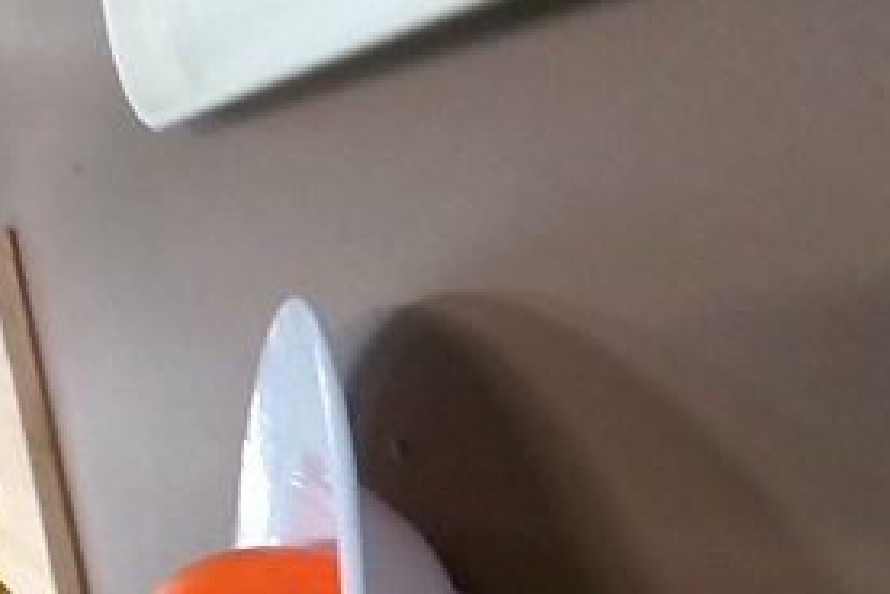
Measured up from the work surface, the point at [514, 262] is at 0 millimeters.
